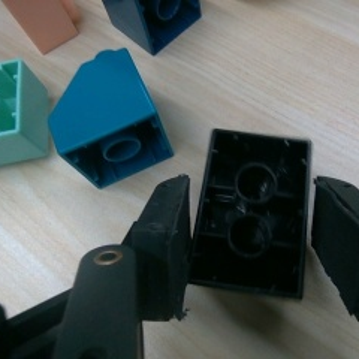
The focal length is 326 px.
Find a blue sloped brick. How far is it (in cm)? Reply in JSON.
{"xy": [110, 128], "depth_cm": 9.6}
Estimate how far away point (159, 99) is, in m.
0.136
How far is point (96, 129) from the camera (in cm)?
9.6
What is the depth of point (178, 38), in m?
0.148
